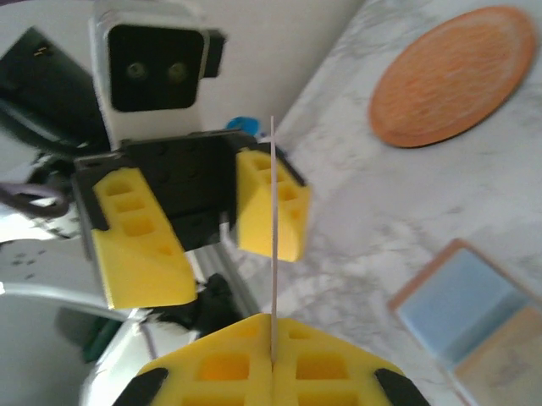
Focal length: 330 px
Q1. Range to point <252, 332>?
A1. The camera is 3.2 in from point <252, 332>.

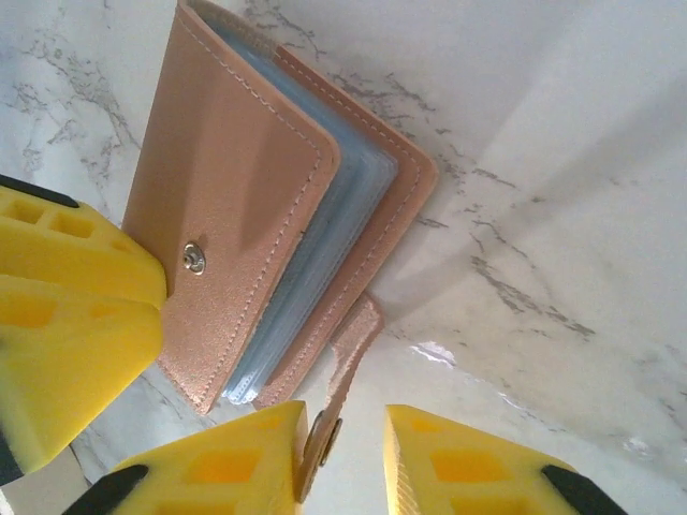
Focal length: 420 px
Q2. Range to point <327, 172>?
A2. The camera is 3.2 in from point <327, 172>.

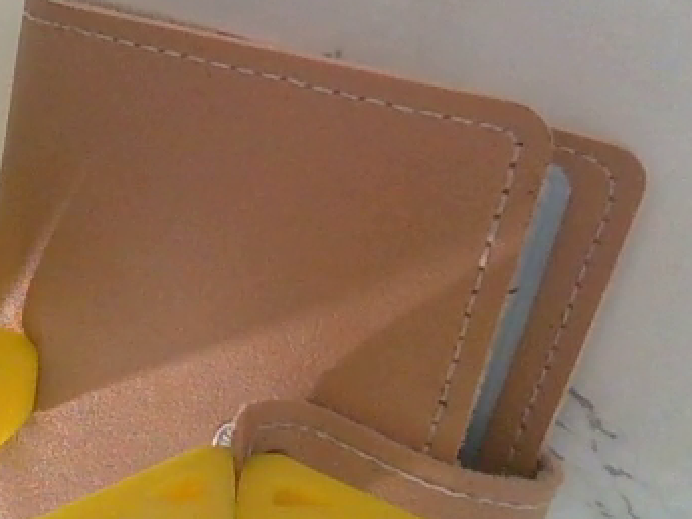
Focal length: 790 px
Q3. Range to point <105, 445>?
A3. The camera is 4.3 in from point <105, 445>.

